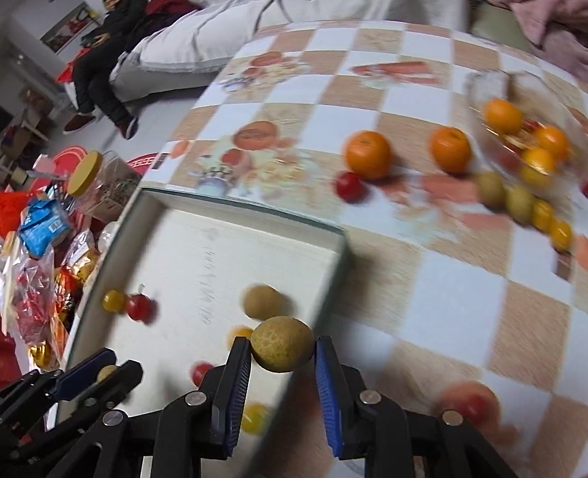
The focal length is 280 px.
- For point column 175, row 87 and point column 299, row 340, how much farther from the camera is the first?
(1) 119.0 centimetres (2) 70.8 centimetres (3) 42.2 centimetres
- 1
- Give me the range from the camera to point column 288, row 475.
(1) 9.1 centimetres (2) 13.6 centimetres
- 2
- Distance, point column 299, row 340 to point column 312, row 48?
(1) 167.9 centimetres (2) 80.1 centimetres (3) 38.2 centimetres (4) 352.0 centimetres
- 3
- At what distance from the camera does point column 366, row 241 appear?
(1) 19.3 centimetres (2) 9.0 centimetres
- 1
